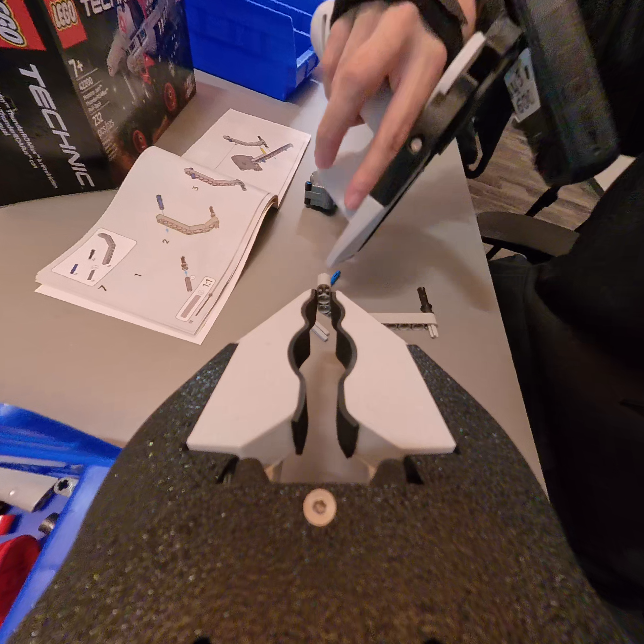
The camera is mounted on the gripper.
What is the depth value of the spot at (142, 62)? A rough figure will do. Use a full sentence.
The spot at (142, 62) lies at roughly 0.27 meters from the camera.
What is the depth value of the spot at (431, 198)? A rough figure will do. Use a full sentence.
The spot at (431, 198) lies at roughly 0.40 meters from the camera.
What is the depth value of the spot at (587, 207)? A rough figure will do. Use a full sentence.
The spot at (587, 207) lies at roughly 2.44 meters from the camera.
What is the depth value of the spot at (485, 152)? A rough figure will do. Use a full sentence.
The spot at (485, 152) lies at roughly 1.19 meters from the camera.
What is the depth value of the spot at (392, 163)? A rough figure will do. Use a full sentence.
The spot at (392, 163) lies at roughly 0.16 meters from the camera.
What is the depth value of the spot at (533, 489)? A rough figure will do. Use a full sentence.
The spot at (533, 489) lies at roughly 0.06 meters from the camera.
